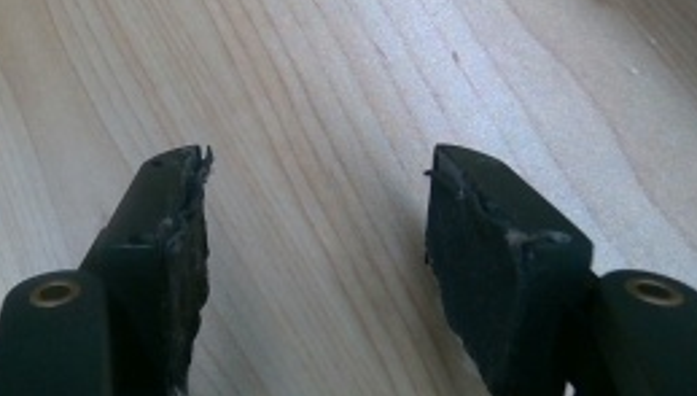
For this image, is the camera closer to the point at (582, 257) or not, when compared with the point at (566, 208)? Reply YES or NO. -> YES.
Out of the point at (238, 198) and the point at (178, 168), which is closer in? -> The point at (178, 168).
Which is nearer in depth, the point at (108, 365) or the point at (84, 92)? -> The point at (108, 365).
I'd like the distance from the camera to the point at (388, 117). -> 139 millimeters.
